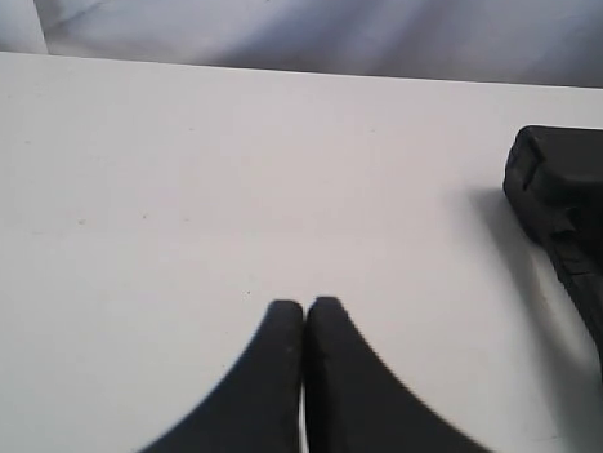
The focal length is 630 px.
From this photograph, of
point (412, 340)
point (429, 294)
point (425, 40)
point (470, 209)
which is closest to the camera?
point (412, 340)

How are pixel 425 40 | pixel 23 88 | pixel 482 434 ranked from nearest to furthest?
pixel 482 434, pixel 23 88, pixel 425 40

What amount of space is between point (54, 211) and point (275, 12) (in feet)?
1.533

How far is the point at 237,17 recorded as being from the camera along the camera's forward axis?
0.815 meters

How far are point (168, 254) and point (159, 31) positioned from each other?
0.505 meters

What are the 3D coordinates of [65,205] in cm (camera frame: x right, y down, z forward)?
(-17.1, -1.5, 45.9)

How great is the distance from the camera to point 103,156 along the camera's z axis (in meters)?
0.519

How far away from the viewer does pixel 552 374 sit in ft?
1.162

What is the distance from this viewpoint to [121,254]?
418 millimetres

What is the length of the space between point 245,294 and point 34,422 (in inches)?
5.29

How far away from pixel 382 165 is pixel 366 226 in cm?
9.1

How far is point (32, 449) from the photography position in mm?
302

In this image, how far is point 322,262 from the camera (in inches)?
16.63

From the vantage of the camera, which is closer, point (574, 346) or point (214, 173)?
point (574, 346)

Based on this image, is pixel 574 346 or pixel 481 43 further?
pixel 481 43

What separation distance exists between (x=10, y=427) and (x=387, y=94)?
1.528 feet

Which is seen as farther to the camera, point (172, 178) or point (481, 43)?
point (481, 43)

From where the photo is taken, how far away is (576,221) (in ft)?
1.368

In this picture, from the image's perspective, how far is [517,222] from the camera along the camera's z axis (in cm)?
47.1

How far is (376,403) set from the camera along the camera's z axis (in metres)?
0.081

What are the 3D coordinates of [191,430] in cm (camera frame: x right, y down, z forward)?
(-1.2, 2.3, 7.3)

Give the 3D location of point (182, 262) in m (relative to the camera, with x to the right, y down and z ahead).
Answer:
(-0.078, 0.023, 0.415)

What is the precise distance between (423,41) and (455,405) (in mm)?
636
